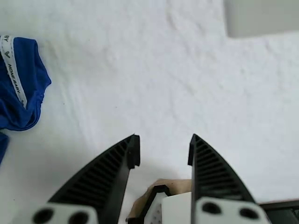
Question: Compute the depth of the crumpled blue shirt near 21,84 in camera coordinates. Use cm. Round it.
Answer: Roughly 20 cm.

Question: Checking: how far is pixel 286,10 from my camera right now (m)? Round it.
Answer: 0.18 m, roughly.

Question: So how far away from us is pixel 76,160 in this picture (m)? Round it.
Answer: Approximately 0.25 m.

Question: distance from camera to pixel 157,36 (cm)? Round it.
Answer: Roughly 19 cm.

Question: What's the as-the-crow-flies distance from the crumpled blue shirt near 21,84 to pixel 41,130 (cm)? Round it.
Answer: Roughly 6 cm in a straight line.

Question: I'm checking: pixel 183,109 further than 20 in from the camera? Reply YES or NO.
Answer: NO

